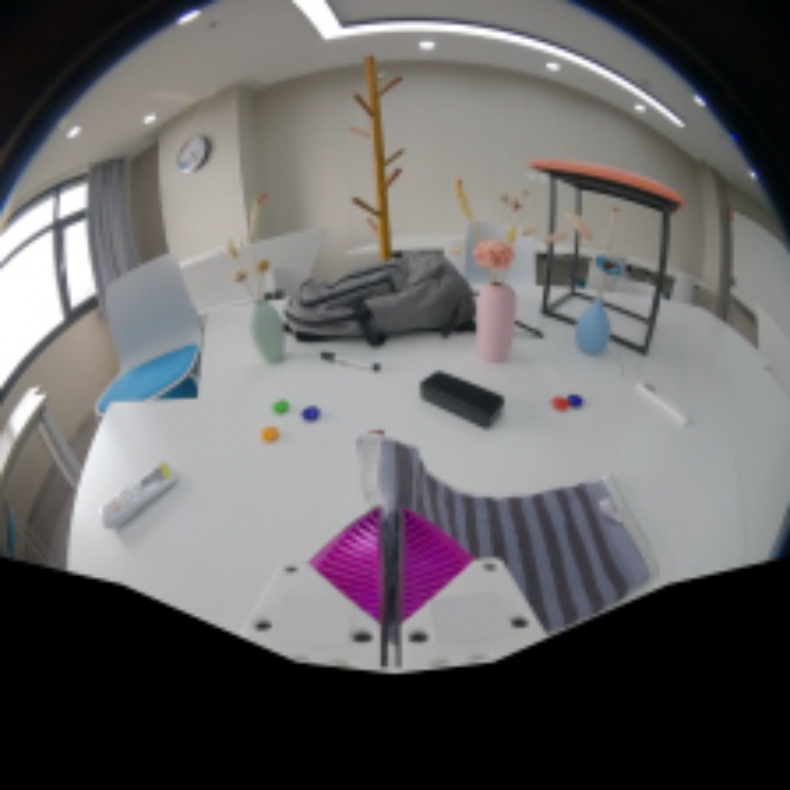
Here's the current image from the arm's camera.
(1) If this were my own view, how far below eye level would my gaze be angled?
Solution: ~35 deg.
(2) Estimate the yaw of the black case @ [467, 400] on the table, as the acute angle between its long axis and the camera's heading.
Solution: ~44 deg.
